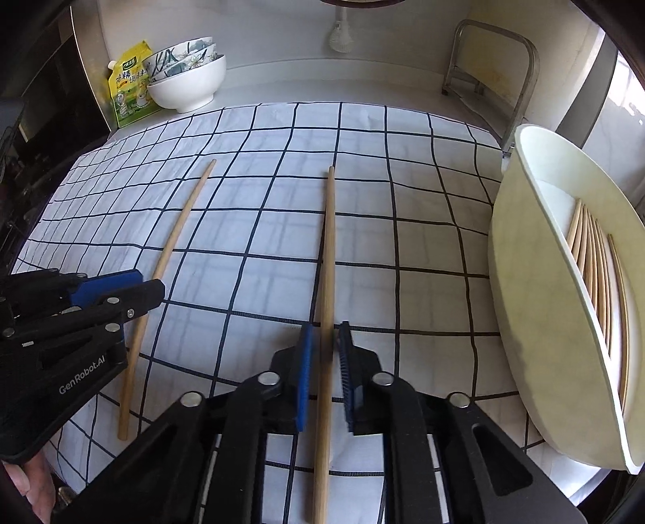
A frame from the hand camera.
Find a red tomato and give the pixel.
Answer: I can't spot any red tomato.
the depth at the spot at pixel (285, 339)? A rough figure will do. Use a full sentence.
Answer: The spot at pixel (285, 339) appears at a camera distance of 0.13 m.
